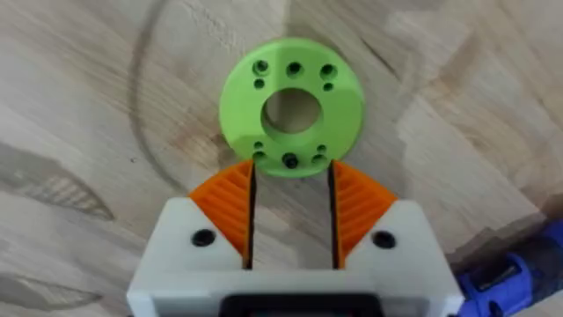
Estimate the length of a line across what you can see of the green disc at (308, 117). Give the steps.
Physical size ≈ 8.5 cm
Edge pixels: (234, 69), (351, 145)
Size in the image = √((351 − 234)² + (145 − 69)²) = 140 px
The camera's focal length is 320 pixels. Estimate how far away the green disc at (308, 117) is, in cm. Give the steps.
Distance from the camera = focal length × physical size ÷ size in the image = 320 × 8.5 ÷ 140 = 19.4 cm
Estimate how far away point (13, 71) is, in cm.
20.4
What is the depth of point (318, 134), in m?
0.20
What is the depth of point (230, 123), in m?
0.20
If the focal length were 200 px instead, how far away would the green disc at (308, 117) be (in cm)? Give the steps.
Distance from the camera = focal length × physical size ÷ size in the image = 200 × 8.5 ÷ 140 = 12.1 cm
